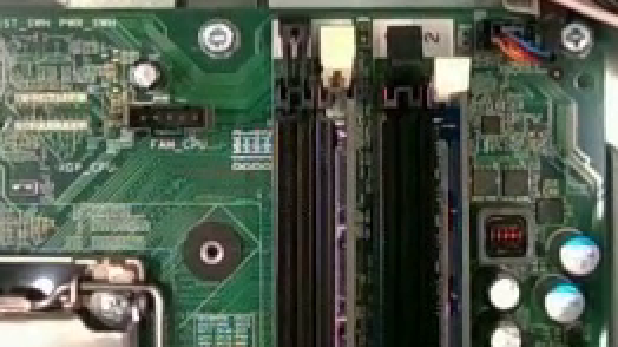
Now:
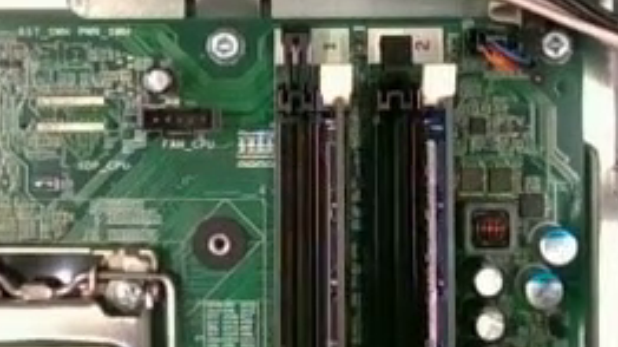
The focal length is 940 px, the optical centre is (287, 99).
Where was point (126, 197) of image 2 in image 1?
[111, 201]
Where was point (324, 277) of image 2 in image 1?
[326, 288]
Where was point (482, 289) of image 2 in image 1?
[497, 301]
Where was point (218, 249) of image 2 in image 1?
[210, 257]
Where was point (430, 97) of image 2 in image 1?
[442, 94]
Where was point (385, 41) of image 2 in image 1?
[392, 33]
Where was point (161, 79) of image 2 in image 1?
[148, 73]
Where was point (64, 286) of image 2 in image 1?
[44, 298]
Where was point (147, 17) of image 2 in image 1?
[134, 7]
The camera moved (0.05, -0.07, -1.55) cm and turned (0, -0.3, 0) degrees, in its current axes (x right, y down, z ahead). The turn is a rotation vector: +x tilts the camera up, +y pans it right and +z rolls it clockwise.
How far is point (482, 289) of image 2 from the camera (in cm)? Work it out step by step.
In image 1: (497, 301)
Lens distortion: small
Without the rotation = (497, 301) rotated by (0, 0.3, 0) degrees = (502, 301)
Disparity in x = 502 − 482 = 20 px
Pixels from centre = 502 − 287 = 215 px
Depth = (focal length × move right − pixels from centre × move ahead) ÷ disparity = (940 × 0.05 − 215 × (-1.55)) ÷ 20 = (47 − (-333.25)) ÷ 20 = 380.25 ÷ 20 = 19.0 cm
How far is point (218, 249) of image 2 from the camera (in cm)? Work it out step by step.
In image 1: (210, 257)
Lens distortion: small
Without the rotation = (210, 257) rotated by (0, 0.3, 0) degrees = (215, 257)
Disparity in y = 257 − 249 = 8 px, too small to triangulate
Estimated depth ≈ 20.4 cm
